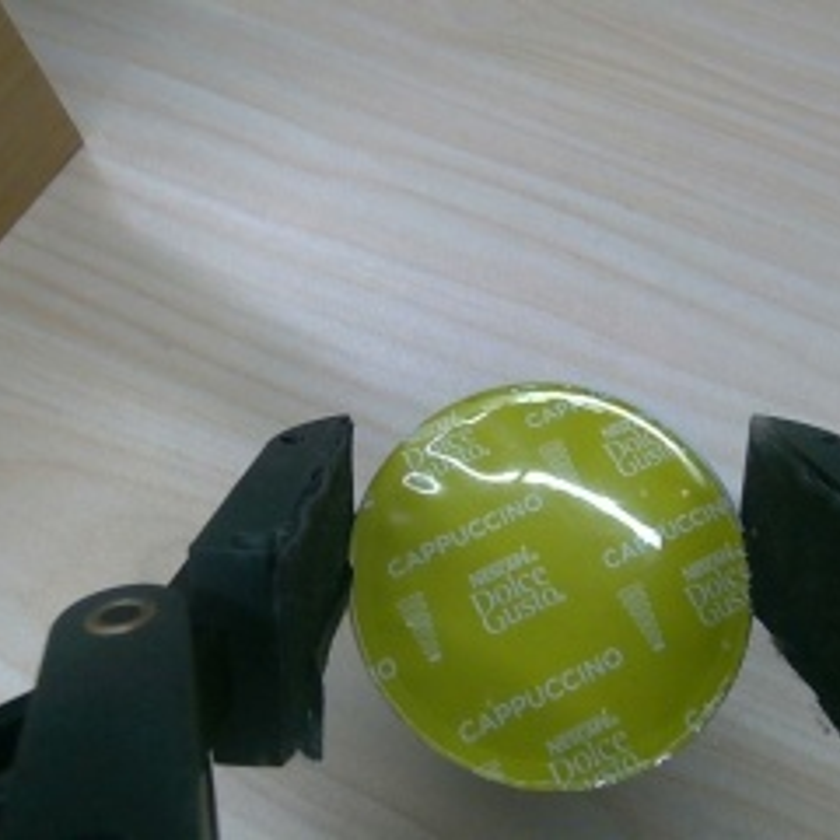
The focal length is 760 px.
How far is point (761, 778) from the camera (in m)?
0.136
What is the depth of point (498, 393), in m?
0.092
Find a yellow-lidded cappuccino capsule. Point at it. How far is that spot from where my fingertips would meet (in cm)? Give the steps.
Where the fingertips would meet: at (541, 463), depth ≈ 11.2 cm
Yellow-lidded cappuccino capsule: at (551, 586), depth ≈ 8.4 cm
Forward = object depth − fingertip depth = 8.4 − 11.2 = -2.8 cm
Right of the fingertips ≈ -0.1 cm
Down from the fingertips ≈ 1.2 cm
Total distance = √(forward² + right² + down²) = √((-2.8)² + (-0.1)² + 1.2²) = 3.0 cm
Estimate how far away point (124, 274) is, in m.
0.174
